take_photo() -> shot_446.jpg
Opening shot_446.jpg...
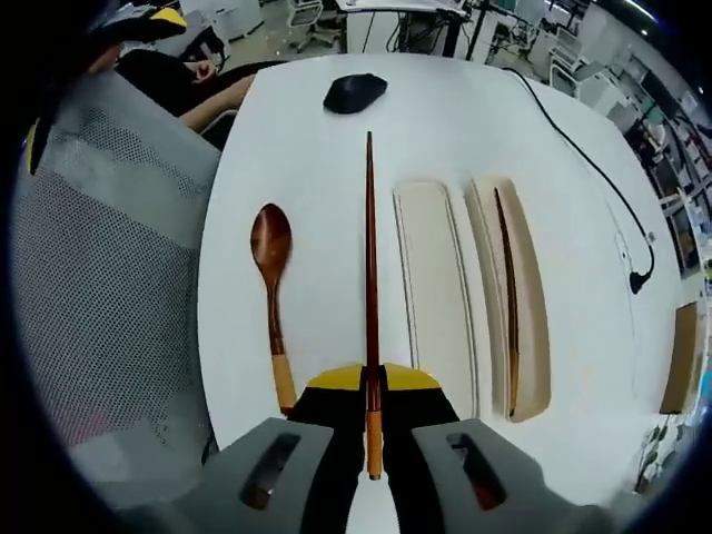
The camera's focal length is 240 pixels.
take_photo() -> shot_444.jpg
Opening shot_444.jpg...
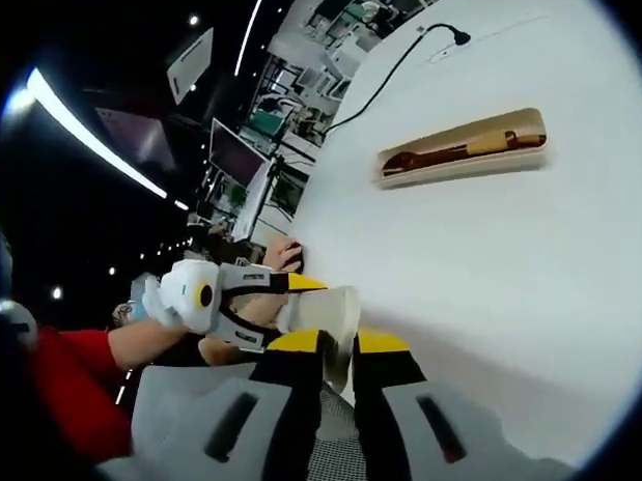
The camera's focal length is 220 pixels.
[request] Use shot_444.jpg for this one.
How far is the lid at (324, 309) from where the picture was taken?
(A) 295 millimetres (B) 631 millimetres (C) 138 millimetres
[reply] (C)
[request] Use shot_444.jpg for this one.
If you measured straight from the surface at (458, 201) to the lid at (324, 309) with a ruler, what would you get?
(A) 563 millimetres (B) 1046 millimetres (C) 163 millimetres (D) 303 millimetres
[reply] (C)
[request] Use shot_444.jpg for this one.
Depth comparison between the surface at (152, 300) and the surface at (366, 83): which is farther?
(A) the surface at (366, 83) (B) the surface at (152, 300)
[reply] (A)
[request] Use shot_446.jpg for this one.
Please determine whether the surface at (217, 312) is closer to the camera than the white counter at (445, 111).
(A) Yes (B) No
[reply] (A)
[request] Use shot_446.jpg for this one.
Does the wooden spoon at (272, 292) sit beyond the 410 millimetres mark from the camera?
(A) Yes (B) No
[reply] (B)
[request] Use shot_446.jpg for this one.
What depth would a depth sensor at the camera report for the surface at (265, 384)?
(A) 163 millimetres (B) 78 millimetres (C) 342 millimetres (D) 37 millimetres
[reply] (A)
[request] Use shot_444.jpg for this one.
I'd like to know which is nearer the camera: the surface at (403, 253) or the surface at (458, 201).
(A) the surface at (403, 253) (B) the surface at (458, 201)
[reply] (B)
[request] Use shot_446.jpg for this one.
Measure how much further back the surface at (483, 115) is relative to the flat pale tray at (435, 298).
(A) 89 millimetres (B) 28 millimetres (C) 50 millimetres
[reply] (A)
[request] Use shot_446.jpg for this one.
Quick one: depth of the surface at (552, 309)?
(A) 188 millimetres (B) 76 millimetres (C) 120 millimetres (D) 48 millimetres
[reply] (A)
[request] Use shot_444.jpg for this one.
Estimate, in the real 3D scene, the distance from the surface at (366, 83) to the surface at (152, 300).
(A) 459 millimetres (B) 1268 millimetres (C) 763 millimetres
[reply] (C)
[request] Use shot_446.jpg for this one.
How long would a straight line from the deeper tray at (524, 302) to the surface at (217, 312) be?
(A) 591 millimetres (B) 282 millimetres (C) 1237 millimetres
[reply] (B)
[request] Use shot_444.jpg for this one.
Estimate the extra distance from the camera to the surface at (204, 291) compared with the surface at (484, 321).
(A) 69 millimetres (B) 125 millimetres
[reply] (A)
